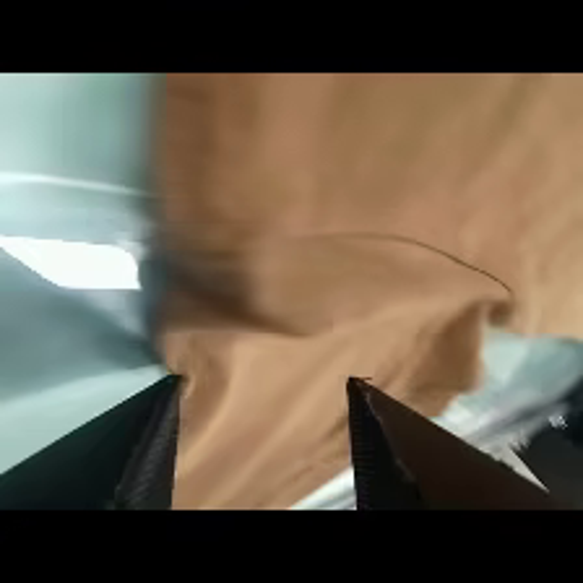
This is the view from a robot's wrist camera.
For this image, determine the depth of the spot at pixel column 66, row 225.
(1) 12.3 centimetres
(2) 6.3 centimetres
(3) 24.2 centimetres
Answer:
(1) 12.3 centimetres
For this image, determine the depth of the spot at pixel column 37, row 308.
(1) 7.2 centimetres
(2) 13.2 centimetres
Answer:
(2) 13.2 centimetres
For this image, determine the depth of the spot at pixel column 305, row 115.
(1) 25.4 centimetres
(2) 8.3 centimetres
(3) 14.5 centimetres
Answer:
(3) 14.5 centimetres
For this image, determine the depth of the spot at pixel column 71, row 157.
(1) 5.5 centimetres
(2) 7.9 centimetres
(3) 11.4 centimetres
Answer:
(3) 11.4 centimetres
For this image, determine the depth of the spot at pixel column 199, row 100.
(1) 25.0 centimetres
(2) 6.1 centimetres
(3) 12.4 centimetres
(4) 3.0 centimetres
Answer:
(3) 12.4 centimetres
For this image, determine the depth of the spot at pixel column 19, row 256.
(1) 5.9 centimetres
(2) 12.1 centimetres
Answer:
(2) 12.1 centimetres
